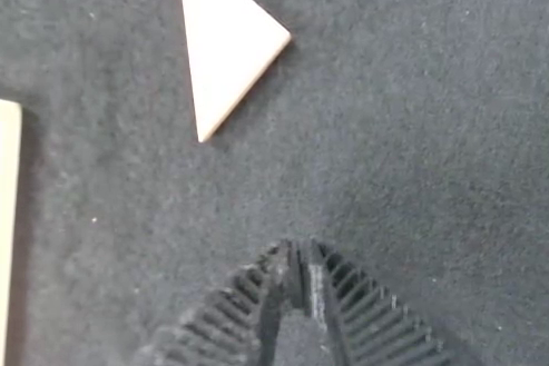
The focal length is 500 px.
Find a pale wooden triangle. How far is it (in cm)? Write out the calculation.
Location: (224, 37)
Edge pixels: (186, 38), (284, 26)
Size in the image = sqrt((284 - 186)^2 + (38 - 26)^2) = 99 px
Actual size ≈ 2.3 cm
Distance = focal length * actual size / size in the image = 500 * 2.3 / 99 = 11.6 cm
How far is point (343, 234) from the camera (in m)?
0.138
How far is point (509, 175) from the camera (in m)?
0.136
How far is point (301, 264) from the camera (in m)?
0.135
